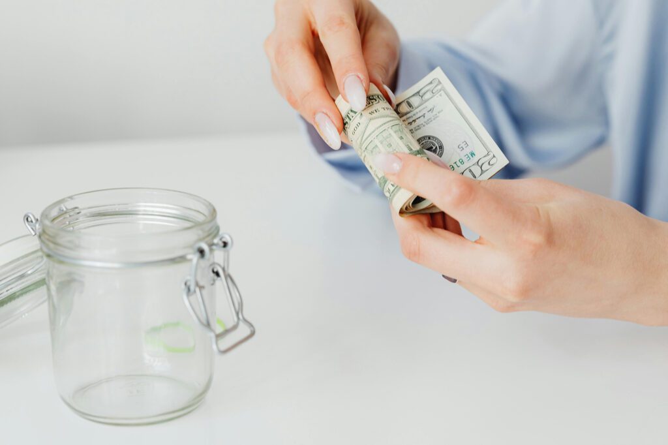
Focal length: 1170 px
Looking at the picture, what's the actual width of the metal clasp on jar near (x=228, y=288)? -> About 3.1 centimetres
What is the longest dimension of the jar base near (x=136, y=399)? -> About 8.0 centimetres
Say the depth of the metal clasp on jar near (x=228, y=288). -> About 66.7 centimetres
